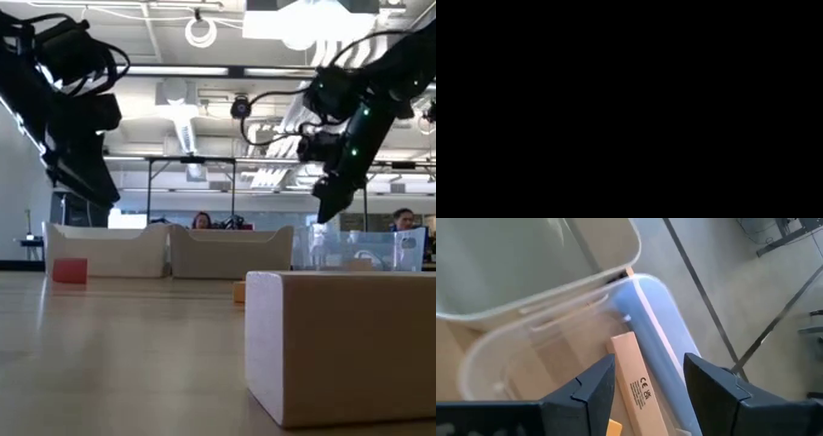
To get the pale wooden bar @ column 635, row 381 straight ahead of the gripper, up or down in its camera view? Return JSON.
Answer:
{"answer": "down"}
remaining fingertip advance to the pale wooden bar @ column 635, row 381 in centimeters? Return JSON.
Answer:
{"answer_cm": 6.9}
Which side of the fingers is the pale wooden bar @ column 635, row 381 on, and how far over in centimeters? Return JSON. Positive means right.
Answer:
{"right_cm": -0.8}
